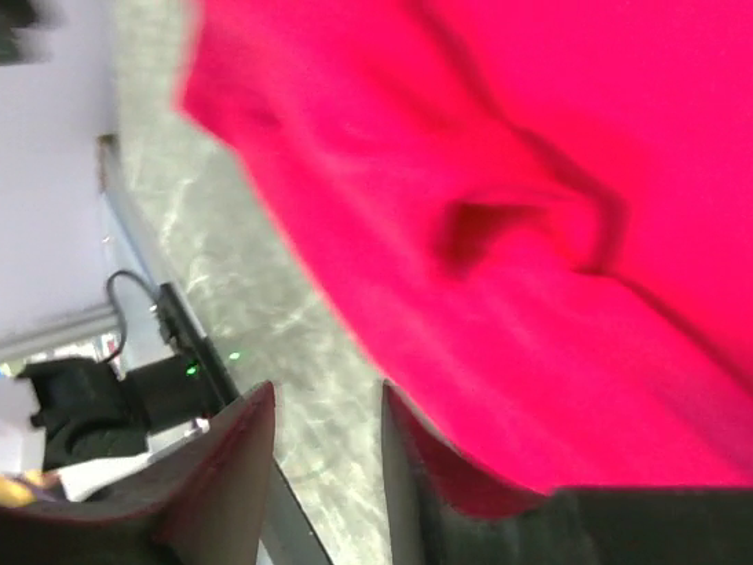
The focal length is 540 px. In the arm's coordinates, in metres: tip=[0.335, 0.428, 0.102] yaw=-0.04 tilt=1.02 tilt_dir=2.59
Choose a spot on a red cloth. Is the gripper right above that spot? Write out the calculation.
Red cloth: at (522, 189)
Where the gripper would land: (485, 336)
Offset right in the picture ≈ 0.012 m
Offset up in the picture ≈ 0.052 m
Picture right, in the arm's axes = (cos(yaw), sin(yaw)) = (cos(-0.04), sin(-0.04)) = (0.999, -0.040)
Picture up, in the arm's axes = (-sin(yaw), cos(yaw)) = (0.040, 0.999)
Move = offset right × picture right + offset up × picture up = 0.012 × (0.999, -0.040) + 0.052 × (0.040, 0.999) = (0.014, 0.051) m
Goal = tip + move = (0.335, 0.428) + (0.014, 0.051) = (0.349, 0.479) m
Distance to move = √(0.014² + 0.051²) = 0.053 m
Lined up (within 0.02 m)? 0.053 ≥ 0.02, so no
